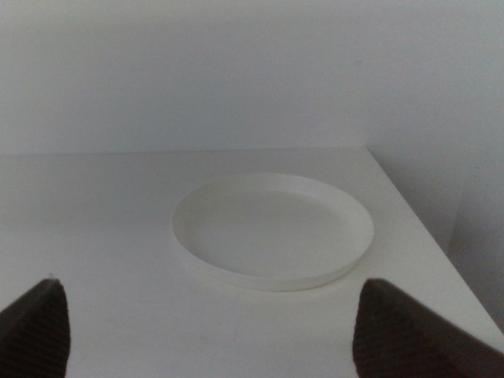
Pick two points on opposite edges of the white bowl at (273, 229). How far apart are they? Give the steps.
Actual span ≈ 18.3 cm
Edges: (173, 232), (374, 232)
Span in the image = 374 - 173 = 201 px
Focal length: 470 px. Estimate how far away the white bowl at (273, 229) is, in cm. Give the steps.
Depth = focal length × actual span / span in the image = 470 × 18.3 / 201 = 42.8 cm
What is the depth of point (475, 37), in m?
0.567
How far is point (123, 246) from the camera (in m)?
0.453
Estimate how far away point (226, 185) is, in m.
0.519
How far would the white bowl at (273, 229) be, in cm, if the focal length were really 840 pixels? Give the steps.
Depth = focal length × actual span / span in the image = 840 × 18.3 / 201 = 76.5 cm
